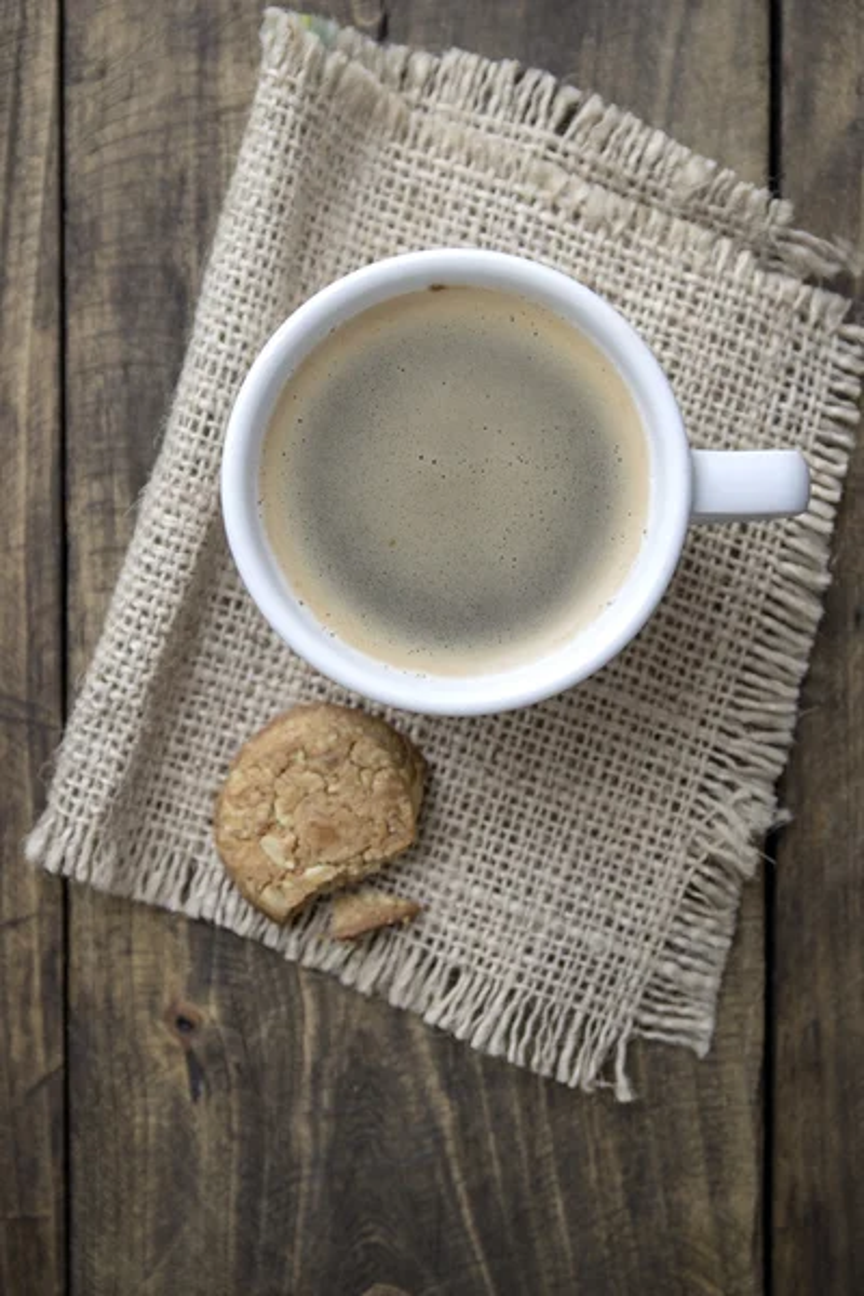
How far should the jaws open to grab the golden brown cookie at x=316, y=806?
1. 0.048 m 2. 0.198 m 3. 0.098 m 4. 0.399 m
1.
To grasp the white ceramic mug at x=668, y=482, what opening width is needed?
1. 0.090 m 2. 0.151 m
1.
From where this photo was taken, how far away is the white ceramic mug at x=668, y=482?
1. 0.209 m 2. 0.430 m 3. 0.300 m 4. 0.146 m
2.
